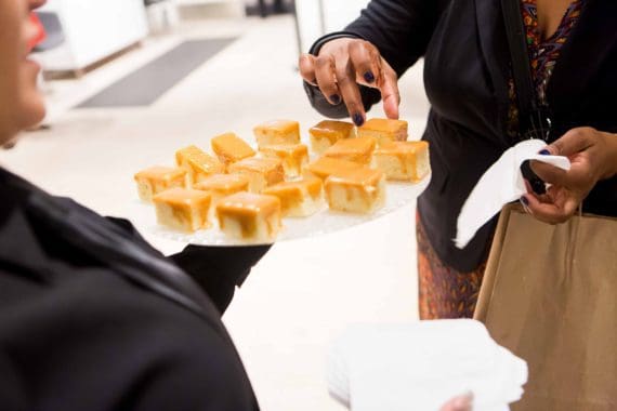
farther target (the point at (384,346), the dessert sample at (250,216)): dessert sample at (250,216)
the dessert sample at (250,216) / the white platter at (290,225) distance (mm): 58
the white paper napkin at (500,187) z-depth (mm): 891
